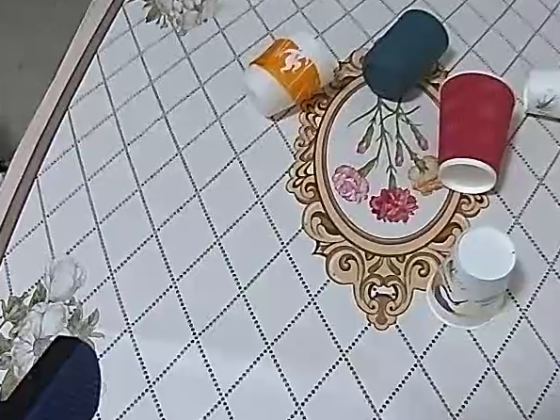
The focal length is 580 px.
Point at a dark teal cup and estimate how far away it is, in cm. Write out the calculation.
Position in the image: (403, 55)
Edge pixels: (383, 34), (429, 80)
Size in pixels = √((429 - 383)² + (80 - 34)²) = 65 px
Physical size ≈ 7.8 cm
Depth = focal length · physical size / size in pixels = 580 · 7.8 / 65 = 69.6 cm
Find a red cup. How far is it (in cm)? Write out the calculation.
Position in the image: (472, 131)
Edge pixels: (475, 195), (477, 73)
Size in pixels = √((477 - 475)² + (195 - 73)²) = 122 px
Physical size ≈ 13.5 cm
Depth = focal length · physical size / size in pixels = 580 · 13.5 / 122 = 64.2 cm
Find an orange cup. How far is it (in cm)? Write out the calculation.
Position in the image: (285, 75)
Edge pixels: (248, 92), (329, 49)
Size in pixels = √((329 - 248)² + (92 - 49)²) = 92 px
Physical size ≈ 10.8 cm
Depth = focal length · physical size / size in pixels = 580 · 10.8 / 92 = 68.1 cm
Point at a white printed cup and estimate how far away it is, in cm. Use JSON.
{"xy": [476, 277], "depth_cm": 47.1}
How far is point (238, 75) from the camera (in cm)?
73.2
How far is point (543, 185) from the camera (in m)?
0.63
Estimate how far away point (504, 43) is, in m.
0.77
